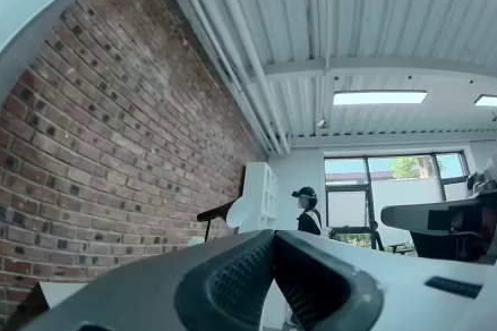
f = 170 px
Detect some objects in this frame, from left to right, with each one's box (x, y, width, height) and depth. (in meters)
1. white shelf cabinet: [240, 162, 37, 70]; 2.081 m
2. rectangular ceiling light: [333, 91, 94, 14]; 1.742 m

